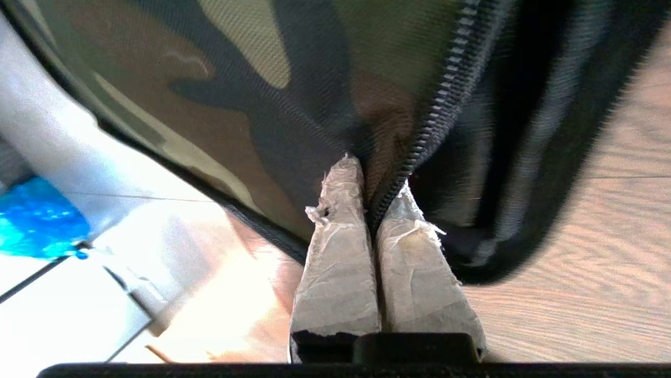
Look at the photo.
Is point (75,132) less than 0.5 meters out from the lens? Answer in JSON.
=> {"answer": false}
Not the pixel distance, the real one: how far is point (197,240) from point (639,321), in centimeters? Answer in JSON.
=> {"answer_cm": 76.9}
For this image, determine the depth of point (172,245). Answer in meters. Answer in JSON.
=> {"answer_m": 0.939}
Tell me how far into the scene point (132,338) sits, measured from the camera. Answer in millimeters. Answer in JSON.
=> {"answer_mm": 2029}
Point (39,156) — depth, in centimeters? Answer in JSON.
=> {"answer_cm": 130.0}
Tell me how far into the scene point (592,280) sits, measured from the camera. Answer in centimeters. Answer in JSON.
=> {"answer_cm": 28.7}
